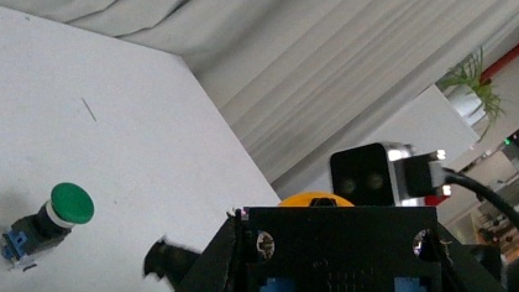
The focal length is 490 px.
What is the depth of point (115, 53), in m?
0.77
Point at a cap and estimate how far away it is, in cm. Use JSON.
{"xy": [73, 206], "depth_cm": 38.8}
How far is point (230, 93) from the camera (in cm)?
103.9
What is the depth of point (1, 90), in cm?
51.6
